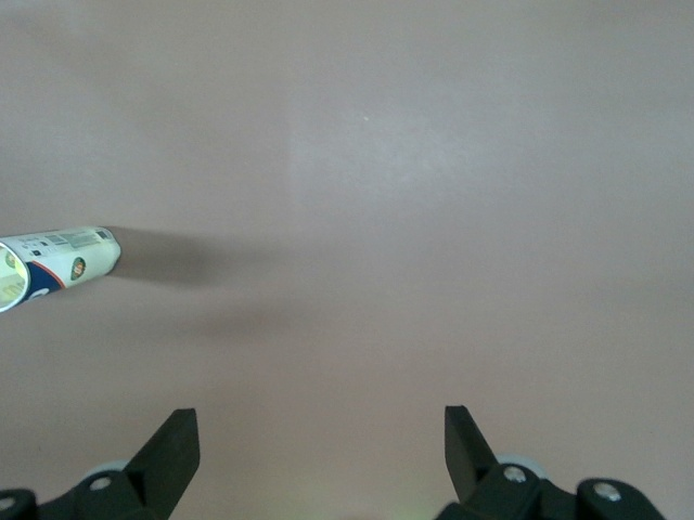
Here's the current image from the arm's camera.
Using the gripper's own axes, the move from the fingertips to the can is 31 centimetres to the left, 3 centimetres up and 28 centimetres forward.
